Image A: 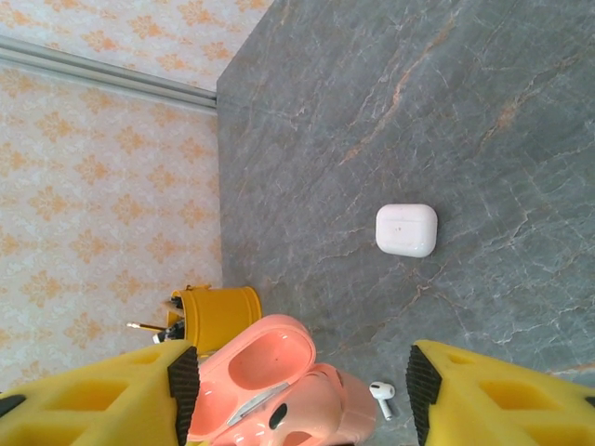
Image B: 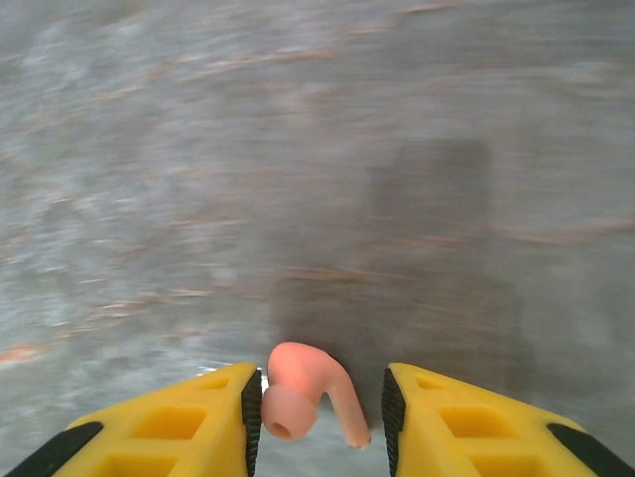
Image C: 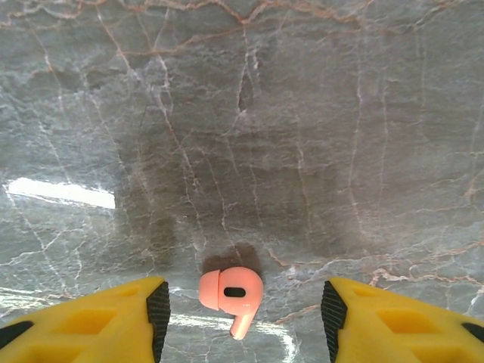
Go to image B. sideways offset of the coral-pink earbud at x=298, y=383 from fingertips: left by 0.006m
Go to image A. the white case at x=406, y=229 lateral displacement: right by 0.088m
